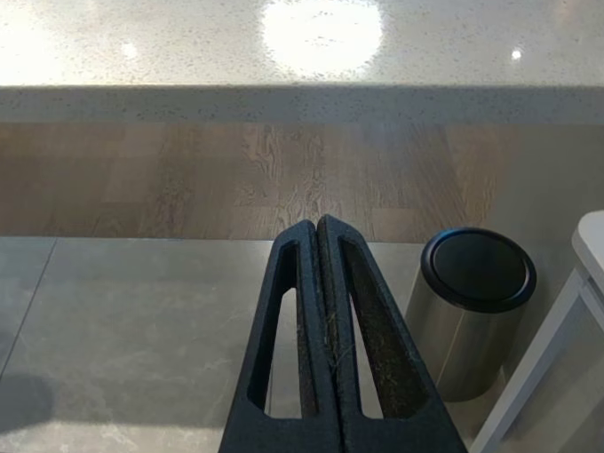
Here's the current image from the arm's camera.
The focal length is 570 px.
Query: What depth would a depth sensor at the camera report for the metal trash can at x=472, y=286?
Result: Roughly 1.00 metres.
